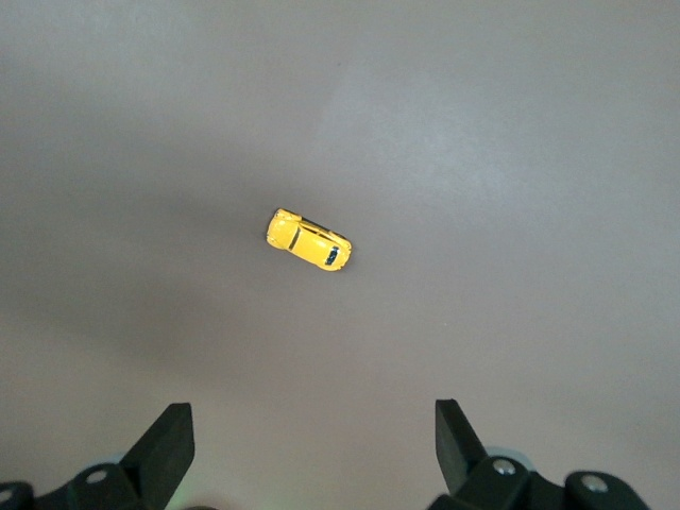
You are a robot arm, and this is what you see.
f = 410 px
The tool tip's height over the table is 0.369 metres.
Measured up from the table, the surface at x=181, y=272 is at 0.000 metres.
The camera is 0.515 metres above the table.
